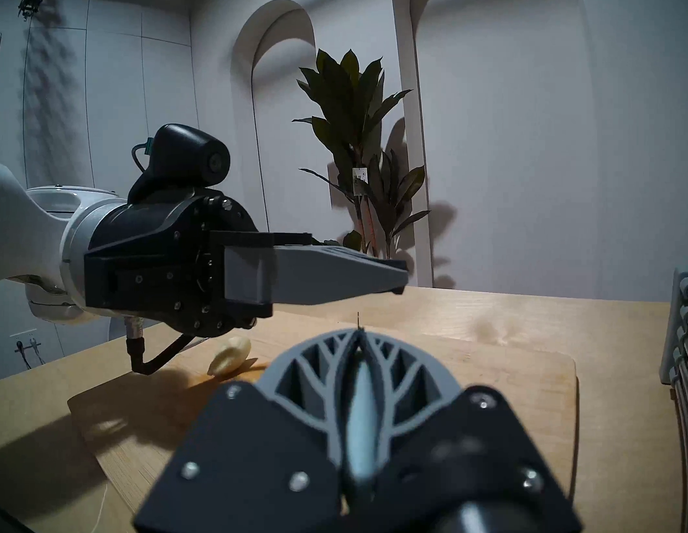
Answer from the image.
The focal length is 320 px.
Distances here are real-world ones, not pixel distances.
dist the spot at 486,378 to the spot at 611,319:
203 mm.
distance from camera to the banana near 231,355:
273 mm.
the spot at 569,343 z-depth:
277 mm.
Euclidean the spot at 599,343–the banana near 231,355:
336 mm.
the spot at 134,343 distance from viewpoint:
212 mm.
the spot at 599,343 depth:
265 mm.
depth reading for the spot at 486,378:
225 mm.
lens-to-spot at 468,82 distance:
1364 mm.
